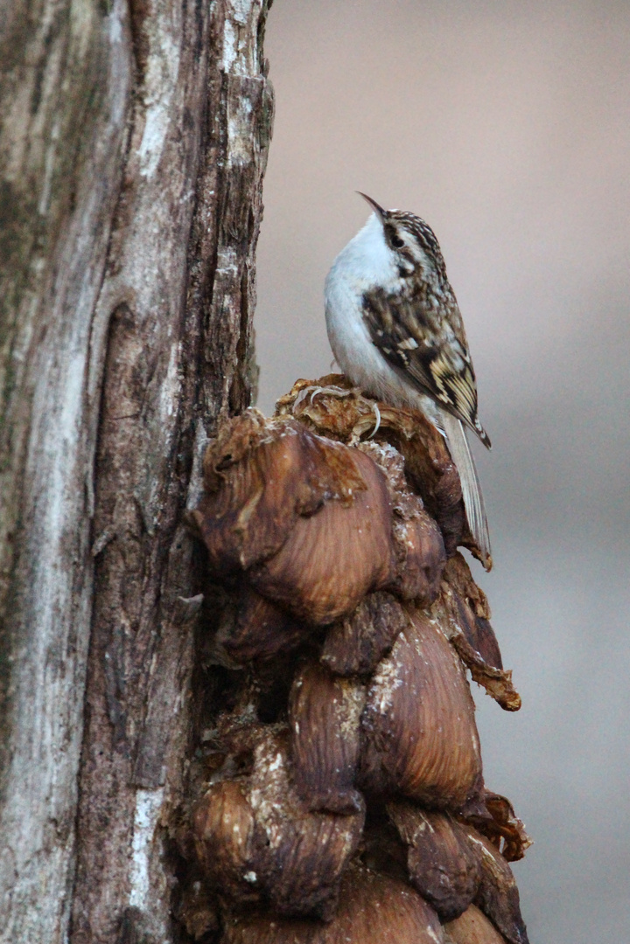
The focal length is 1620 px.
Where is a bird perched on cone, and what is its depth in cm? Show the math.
Location: (407, 338)
Endpoints: (361, 193), (489, 567)
Apparent size = √((489 - 361)² + (567 - 193)²) = 395 px
Actual size ≈ 12.5 cm
Depth = focal length × actual size / apparent size = 1620 × 12.5 / 395 = 51.3 cm
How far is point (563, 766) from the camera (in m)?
0.543
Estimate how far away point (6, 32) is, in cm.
30.7
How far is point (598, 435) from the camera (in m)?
0.591
